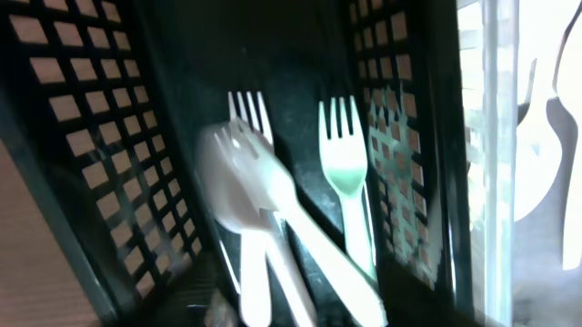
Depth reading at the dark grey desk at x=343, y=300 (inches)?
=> Not found.
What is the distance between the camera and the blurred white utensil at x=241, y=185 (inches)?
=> 6.7 in.
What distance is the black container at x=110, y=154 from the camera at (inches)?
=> 4.2 in.
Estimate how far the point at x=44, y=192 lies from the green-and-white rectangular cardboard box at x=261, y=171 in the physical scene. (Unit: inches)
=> No green-and-white rectangular cardboard box visible.
